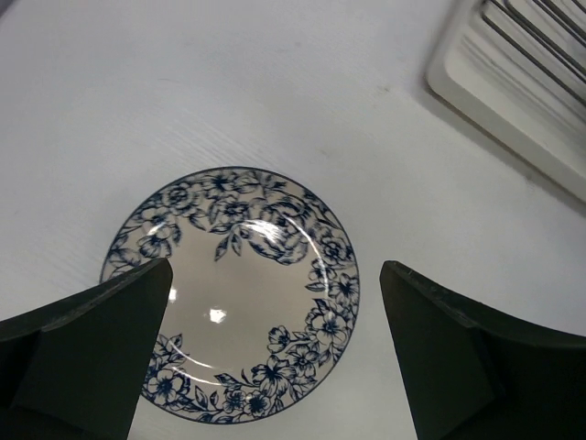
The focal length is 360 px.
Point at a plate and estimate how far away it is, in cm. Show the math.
Pixel: (259, 320)
Edges: (194, 174), (279, 411)
Size in the image = sqrt((279 - 194)**2 + (411 - 174)**2) = 252 px
Actual size ~ 21.4 cm
Depth = focal length * actual size / size in the image = 360 * 21.4 / 252 = 30.6 cm
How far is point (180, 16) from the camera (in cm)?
30.2
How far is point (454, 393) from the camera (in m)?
0.090
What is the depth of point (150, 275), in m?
0.124
